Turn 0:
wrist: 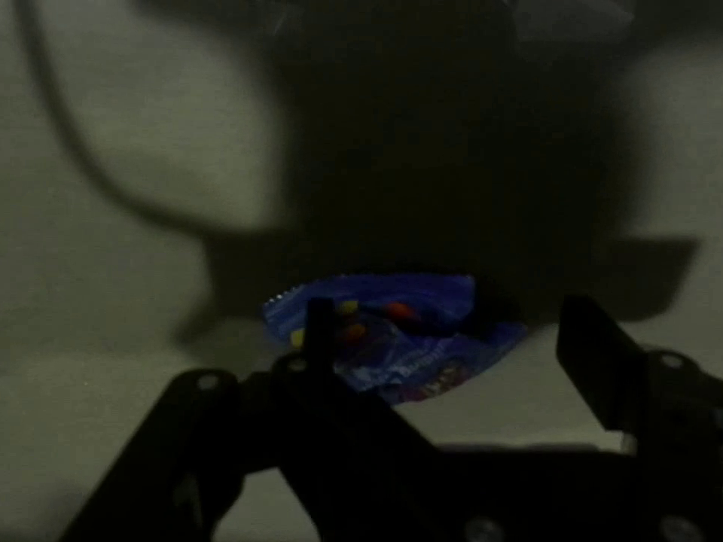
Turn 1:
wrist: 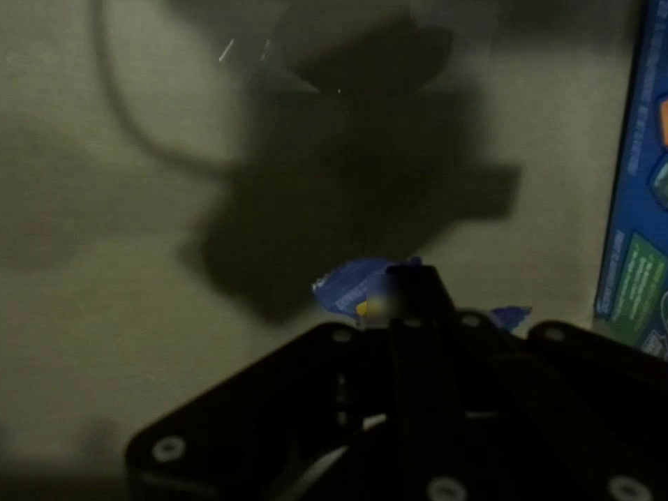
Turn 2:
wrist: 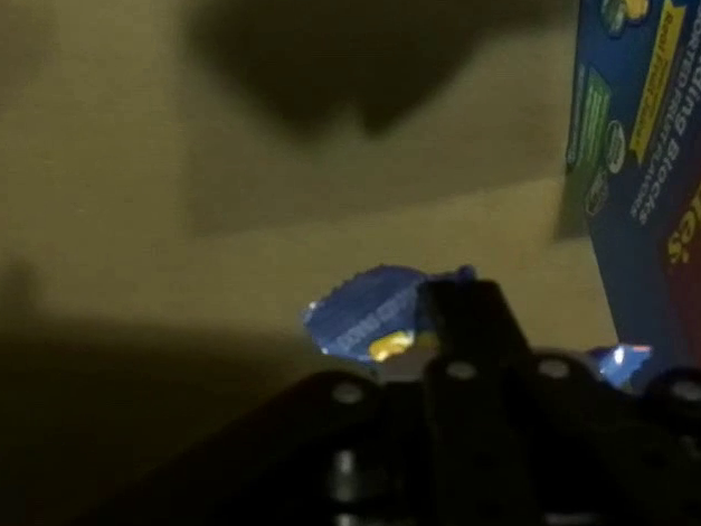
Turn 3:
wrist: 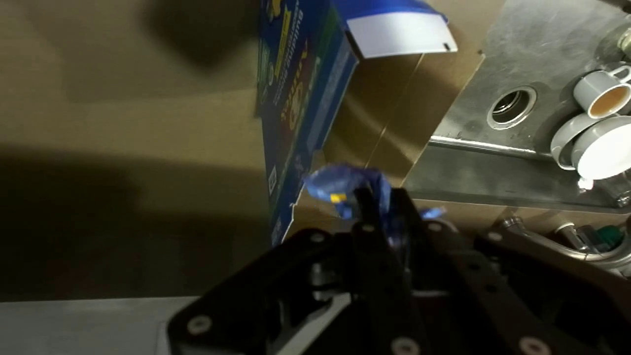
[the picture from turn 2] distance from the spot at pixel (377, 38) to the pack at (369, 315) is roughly 246 millimeters
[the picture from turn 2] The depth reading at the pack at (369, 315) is 175 millimeters.
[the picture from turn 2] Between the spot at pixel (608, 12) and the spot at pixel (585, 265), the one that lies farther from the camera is the spot at pixel (585, 265).
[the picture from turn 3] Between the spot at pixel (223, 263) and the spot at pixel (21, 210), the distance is 296 millimeters.
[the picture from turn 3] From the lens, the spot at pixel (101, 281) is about 557 millimeters away.
